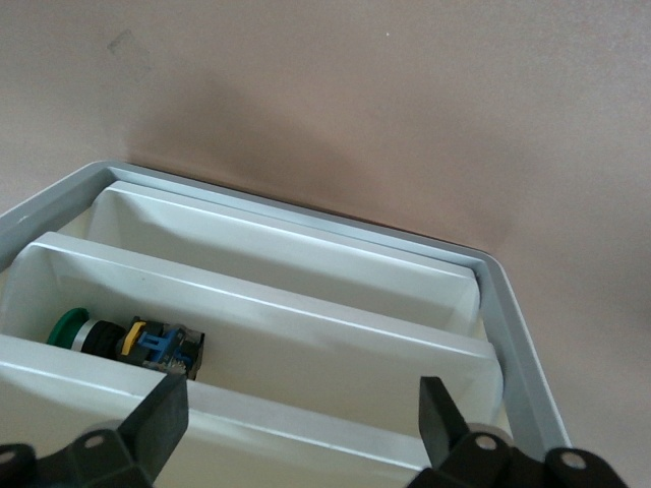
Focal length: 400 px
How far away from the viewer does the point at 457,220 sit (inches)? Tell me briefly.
Along the camera's viewing axis, the point at 457,220 is 10.2 inches out.
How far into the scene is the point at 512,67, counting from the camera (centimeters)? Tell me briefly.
The point at 512,67 lies at roughly 20.4 centimeters from the camera.
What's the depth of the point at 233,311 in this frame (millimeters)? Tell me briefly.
The point at 233,311 lies at roughly 213 millimeters from the camera.
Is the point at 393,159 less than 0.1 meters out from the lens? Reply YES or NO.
NO
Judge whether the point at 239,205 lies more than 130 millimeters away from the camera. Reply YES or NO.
YES
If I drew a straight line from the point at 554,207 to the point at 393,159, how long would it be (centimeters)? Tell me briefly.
The estimated distance from the point at 393,159 to the point at 554,207 is 10.5 centimeters.
